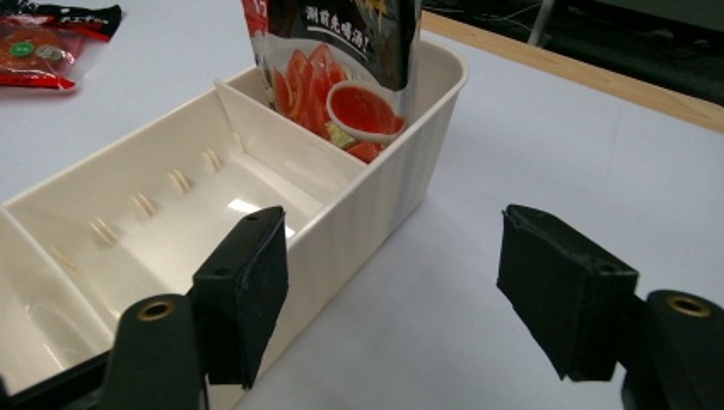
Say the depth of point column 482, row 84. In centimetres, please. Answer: 32.3
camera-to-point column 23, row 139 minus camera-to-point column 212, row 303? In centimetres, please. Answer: 21.1
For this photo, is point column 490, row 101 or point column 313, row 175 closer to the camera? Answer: point column 313, row 175
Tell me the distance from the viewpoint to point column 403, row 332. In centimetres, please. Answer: 19.1
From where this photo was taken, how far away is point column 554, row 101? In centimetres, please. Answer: 30.9
